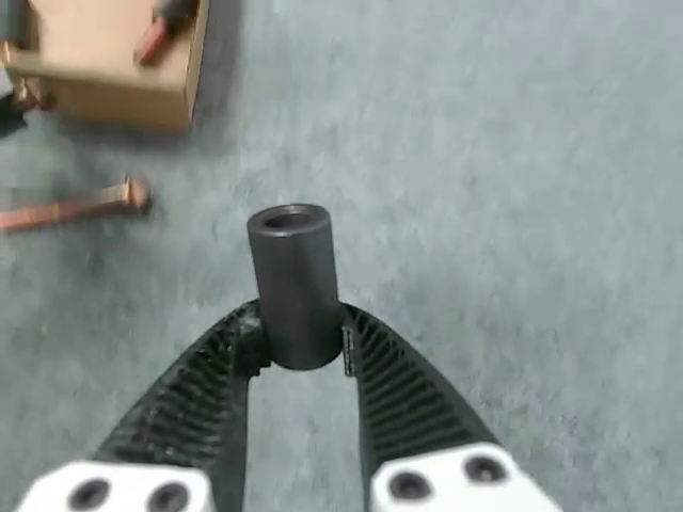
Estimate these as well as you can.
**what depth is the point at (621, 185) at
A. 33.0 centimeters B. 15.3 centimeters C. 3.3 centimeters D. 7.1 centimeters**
A

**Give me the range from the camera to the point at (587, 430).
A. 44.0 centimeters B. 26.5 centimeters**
B

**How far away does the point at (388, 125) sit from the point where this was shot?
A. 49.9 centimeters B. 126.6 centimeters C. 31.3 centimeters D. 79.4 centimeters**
C

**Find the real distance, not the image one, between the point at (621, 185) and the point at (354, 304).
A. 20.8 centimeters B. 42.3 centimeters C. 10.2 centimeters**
A

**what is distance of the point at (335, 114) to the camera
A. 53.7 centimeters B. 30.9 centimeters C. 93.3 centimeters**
B

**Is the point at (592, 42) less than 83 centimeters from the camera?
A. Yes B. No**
A

